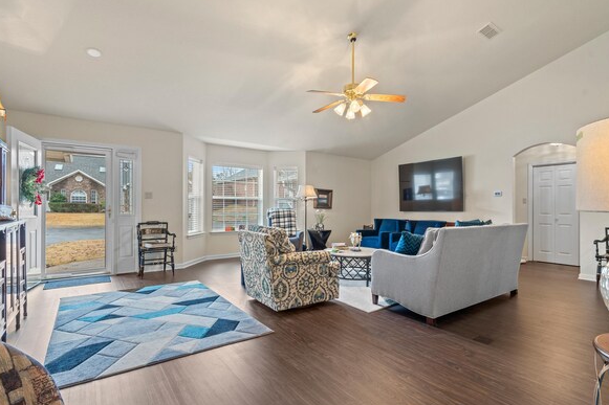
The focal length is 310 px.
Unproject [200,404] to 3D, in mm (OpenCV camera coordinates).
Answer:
(-622, 1216, 1891)

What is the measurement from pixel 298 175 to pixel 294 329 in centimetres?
477

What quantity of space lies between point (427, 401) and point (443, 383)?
256 mm

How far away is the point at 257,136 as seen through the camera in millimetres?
6371

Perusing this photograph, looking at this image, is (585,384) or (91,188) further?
(91,188)

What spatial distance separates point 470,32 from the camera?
4232 millimetres

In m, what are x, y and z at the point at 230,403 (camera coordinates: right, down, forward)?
(-0.45, 1.22, 1.90)

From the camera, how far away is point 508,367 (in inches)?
88.4

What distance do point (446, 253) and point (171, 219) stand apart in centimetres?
479

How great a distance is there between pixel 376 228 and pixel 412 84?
3.14 meters

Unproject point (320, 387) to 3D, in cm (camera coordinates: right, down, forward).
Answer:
(10, 121, 204)

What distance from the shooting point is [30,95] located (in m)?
4.33

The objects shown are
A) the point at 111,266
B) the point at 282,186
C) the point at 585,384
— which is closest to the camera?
the point at 585,384

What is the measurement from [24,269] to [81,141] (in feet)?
8.21

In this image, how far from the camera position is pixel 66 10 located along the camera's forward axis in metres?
3.11

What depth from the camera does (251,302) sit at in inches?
149

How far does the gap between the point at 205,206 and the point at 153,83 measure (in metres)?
2.93

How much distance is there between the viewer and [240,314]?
3.36m

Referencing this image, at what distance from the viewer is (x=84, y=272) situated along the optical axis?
528cm

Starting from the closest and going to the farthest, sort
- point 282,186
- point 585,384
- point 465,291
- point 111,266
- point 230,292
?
point 585,384
point 465,291
point 230,292
point 111,266
point 282,186

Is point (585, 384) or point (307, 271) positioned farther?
point (307, 271)

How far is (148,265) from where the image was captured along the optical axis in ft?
18.0

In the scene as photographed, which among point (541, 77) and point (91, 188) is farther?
point (91, 188)
